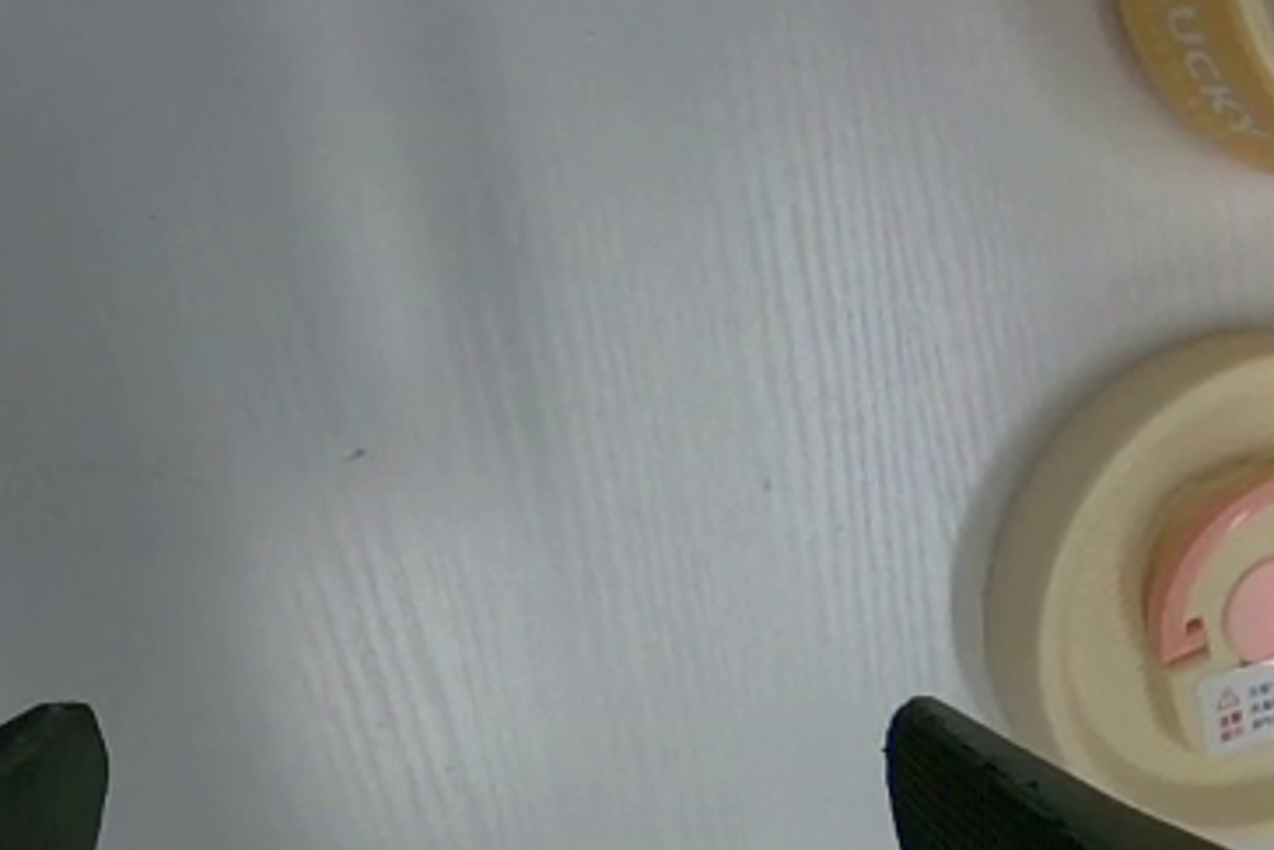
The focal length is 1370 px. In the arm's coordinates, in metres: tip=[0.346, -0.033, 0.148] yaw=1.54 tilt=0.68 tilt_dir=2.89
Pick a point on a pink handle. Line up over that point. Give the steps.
Pink handle: at (1174, 624)
Spot straight below the gripper: (377, 521)
Offset right in the image ≈ 0.169 m
Offset up in the image ≈ -0.027 m
Image right, in the arm's axes = (cos(yaw), sin(yaw)) = (cos(1.54), sin(1.54)) = (0.031, 1.000)
Image up, in the arm's axes = (-sin(yaw), cos(yaw)) = (-1.000, 0.031)
Move = offset right × image right + offset up × image up = 0.169 × (0.031, 1.000) + (-0.027) × (-1.000, 0.031) = (0.032, 0.168) m
Goal = tip + move = (0.346, -0.033) + (0.032, 0.168) = (0.378, 0.135) m
Length of the move = √(0.032² + 0.168²) = 0.171 m
Lined up before moving (within 0.02 m)? 0.171 ≥ 0.02, so no
